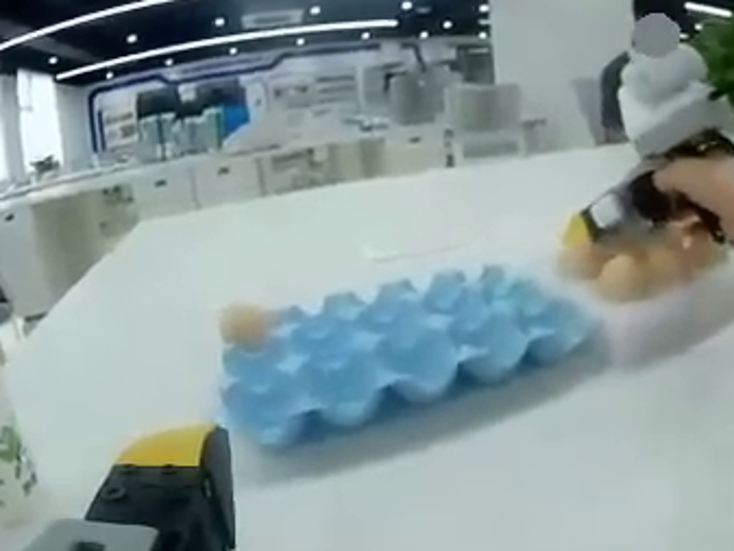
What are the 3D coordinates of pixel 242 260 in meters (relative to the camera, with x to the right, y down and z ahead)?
(-0.174, -0.017, 0.631)

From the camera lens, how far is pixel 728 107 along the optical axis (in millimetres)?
237

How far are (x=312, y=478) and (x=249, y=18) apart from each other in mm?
5695

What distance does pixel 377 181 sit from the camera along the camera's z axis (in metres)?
1.06

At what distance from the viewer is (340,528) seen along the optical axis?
0.650 feet

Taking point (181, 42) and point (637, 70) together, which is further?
point (181, 42)

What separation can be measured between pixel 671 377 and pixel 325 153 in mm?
2779

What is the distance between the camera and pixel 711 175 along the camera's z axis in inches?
9.07

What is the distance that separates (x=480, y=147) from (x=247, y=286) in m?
2.70

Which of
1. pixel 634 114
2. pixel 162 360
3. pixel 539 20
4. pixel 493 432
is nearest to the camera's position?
pixel 493 432

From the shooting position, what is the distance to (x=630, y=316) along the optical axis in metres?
0.32

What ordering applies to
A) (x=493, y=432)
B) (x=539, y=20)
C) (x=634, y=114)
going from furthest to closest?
(x=539, y=20) > (x=634, y=114) > (x=493, y=432)

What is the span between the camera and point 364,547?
185mm

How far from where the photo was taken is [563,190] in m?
0.76

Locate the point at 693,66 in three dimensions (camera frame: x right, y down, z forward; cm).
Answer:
(21.7, -14.0, 23.1)

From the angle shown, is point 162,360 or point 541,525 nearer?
point 541,525

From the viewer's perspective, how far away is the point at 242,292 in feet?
1.67

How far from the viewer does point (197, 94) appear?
5073 mm

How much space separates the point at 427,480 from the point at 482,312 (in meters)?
0.13

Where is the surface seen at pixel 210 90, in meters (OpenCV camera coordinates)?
(-1.993, -2.111, 5.058)

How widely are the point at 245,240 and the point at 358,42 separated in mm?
5086

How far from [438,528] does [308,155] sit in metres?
2.80

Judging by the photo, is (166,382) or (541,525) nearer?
(541,525)
